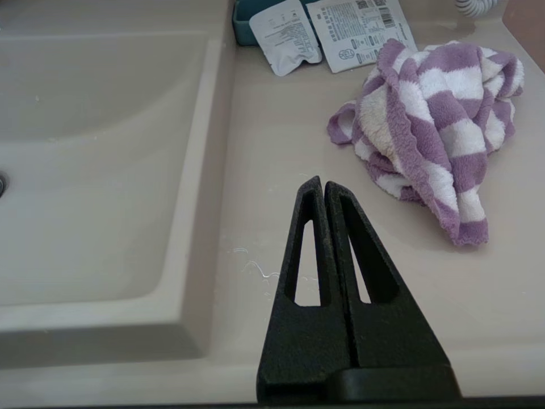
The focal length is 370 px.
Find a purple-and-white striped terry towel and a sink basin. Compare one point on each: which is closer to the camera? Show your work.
Purple-and-white striped terry towel: at (426, 124), depth ≈ 27.4 cm
Sink basin: at (75, 270), depth ≈ 32.0 cm
Comparison: 27.4 < 32.0
Closer to the camera: purple-and-white striped terry towel
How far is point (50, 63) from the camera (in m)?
0.397
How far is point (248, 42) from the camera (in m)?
0.459
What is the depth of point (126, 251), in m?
0.322
